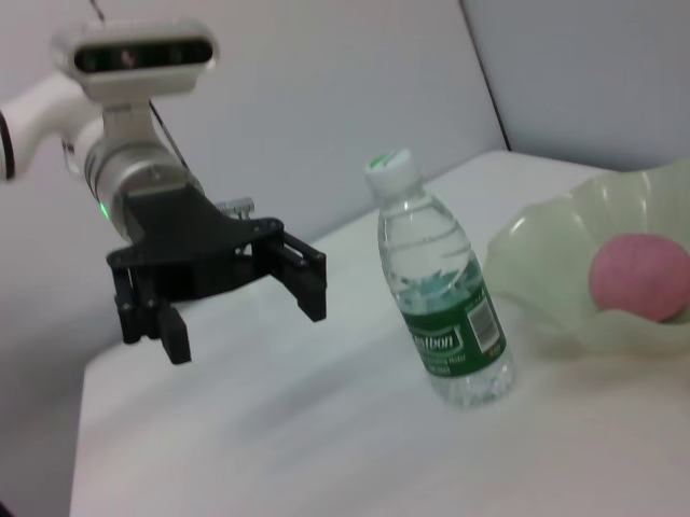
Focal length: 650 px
Question: Is it pixel x=249, y=443 or pixel x=210, y=184 that's closer to the camera?
Answer: Pixel x=249, y=443.

Question: Please report the distance between the lens and pixel x=245, y=346.
Answer: 65 cm.

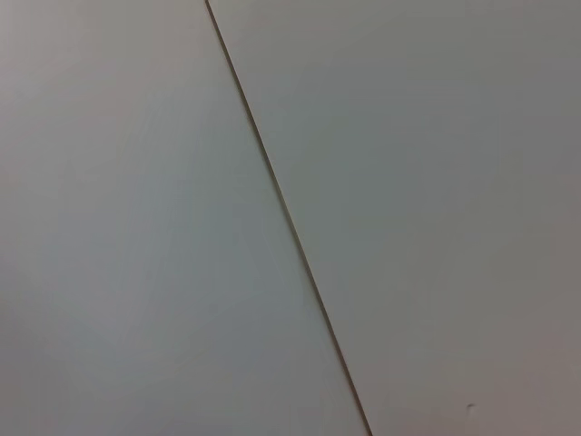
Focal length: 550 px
Question: Please report the distance between the lens and pixel x=508, y=382.
Answer: 39 cm.

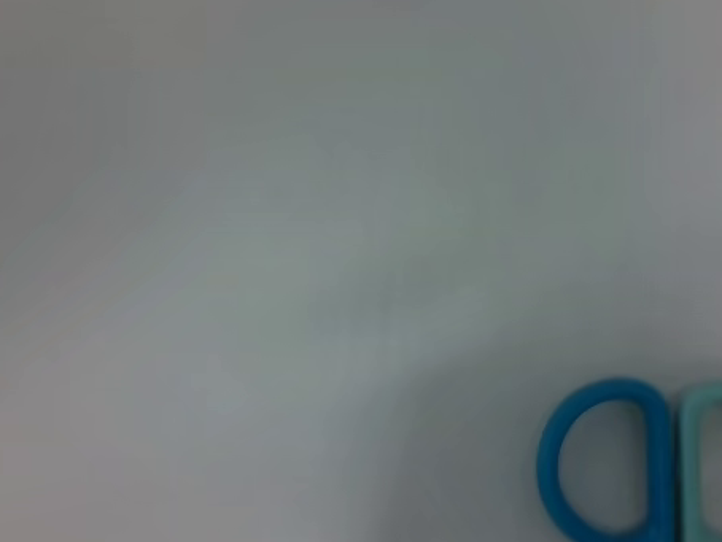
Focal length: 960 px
Question: Please report the distance between the lens and pixel x=536, y=407.
Answer: 19 cm.

